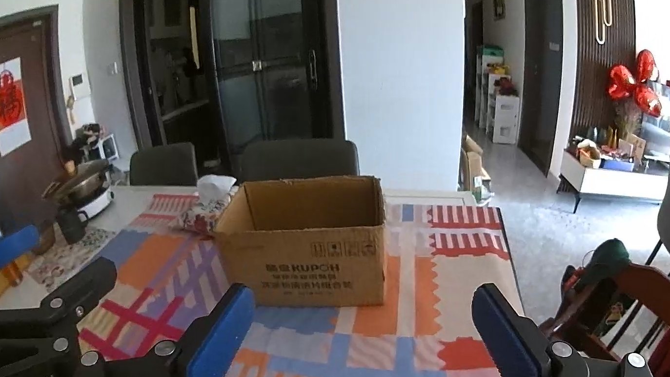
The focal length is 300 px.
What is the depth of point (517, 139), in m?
3.296
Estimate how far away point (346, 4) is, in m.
1.207
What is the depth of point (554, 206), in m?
2.050
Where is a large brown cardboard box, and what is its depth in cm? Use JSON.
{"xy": [305, 243], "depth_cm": 37.2}
